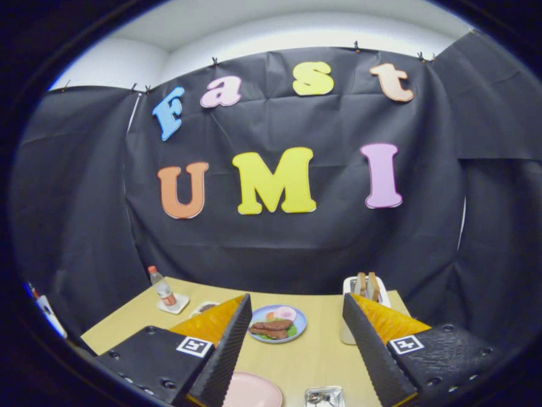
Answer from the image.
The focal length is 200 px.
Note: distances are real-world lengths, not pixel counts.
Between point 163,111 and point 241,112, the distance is 56 cm.
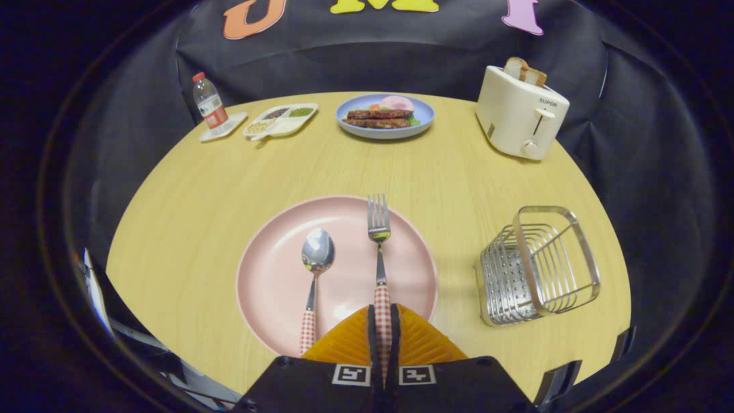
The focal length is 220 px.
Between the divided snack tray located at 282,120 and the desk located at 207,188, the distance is 23 cm.
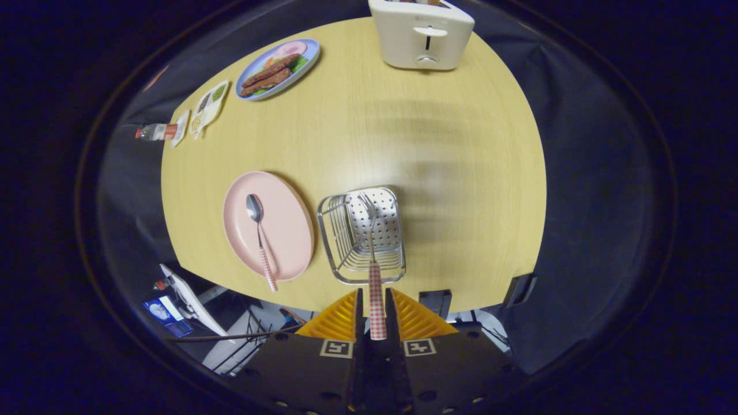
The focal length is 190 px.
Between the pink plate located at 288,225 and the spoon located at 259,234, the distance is 7 cm.
